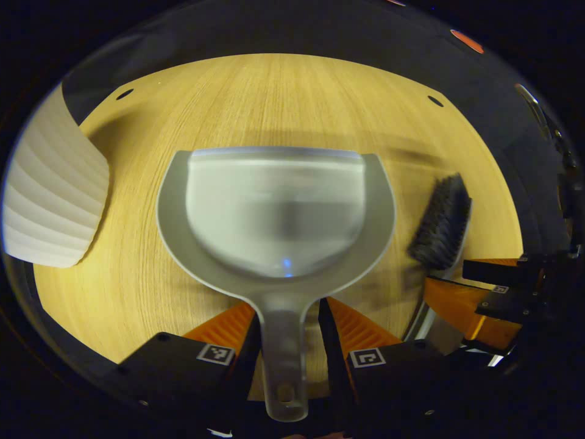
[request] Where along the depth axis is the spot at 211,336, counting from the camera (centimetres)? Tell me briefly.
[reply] Approximately 8.5 cm.
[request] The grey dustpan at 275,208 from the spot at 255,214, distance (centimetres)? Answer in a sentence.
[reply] I get 2.0 cm.
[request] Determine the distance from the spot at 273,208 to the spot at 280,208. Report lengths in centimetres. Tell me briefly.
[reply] Looks like 0.6 cm.
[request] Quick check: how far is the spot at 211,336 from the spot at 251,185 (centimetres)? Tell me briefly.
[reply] Roughly 14.7 cm.
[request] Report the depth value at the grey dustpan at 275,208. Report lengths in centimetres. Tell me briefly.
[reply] Estimated at 17.8 cm.
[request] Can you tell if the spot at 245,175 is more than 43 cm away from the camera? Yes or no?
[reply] no
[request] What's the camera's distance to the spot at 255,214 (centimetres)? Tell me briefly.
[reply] About 17.6 cm.
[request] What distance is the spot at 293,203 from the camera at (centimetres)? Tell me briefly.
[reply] Maybe 18.0 cm.
